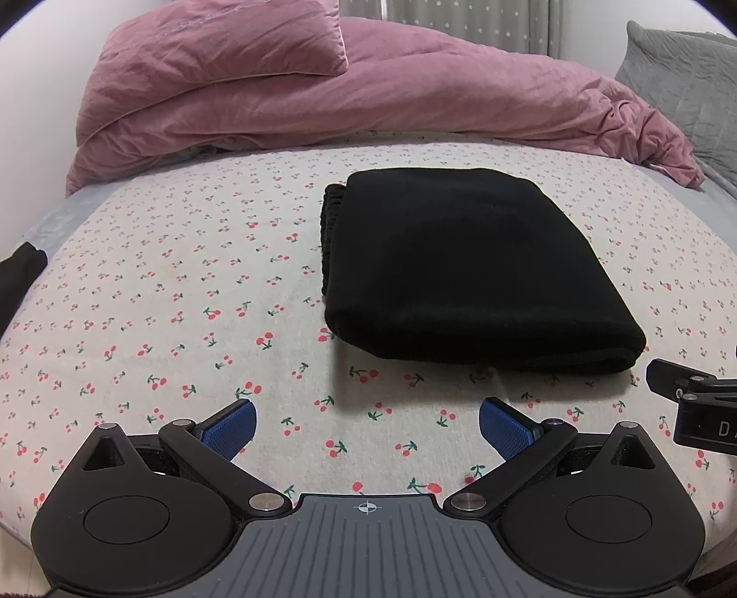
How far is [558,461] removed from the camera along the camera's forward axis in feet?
0.244

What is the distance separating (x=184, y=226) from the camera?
38.5 centimetres

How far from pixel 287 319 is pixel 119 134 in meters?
0.684

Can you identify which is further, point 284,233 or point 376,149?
point 376,149

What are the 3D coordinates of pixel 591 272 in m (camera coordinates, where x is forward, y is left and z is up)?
(0.215, -0.166, 0.036)

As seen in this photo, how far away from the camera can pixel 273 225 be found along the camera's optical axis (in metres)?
0.365

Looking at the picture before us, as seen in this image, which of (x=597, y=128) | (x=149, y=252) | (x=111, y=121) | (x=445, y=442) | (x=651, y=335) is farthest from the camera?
(x=597, y=128)

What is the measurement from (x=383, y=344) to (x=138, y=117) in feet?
2.415

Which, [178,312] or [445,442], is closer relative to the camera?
[445,442]

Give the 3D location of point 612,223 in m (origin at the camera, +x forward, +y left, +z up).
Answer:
(0.365, -0.331, 0.130)

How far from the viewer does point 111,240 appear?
381 millimetres

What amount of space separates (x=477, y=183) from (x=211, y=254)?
0.273 metres

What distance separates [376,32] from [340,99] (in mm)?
249

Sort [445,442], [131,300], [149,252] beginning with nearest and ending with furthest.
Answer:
1. [445,442]
2. [131,300]
3. [149,252]

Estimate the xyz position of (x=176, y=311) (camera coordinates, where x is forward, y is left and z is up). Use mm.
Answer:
(263, 163, 8)

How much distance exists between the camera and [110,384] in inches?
8.07

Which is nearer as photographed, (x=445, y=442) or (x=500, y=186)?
(x=445, y=442)

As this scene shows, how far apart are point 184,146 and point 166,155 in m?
0.066

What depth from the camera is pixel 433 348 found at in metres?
0.181

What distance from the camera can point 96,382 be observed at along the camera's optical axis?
0.207 metres

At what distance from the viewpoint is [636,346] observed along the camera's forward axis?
17.9cm

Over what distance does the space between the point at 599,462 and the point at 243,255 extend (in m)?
0.325

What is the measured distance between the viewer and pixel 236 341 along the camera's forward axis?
23.5 cm
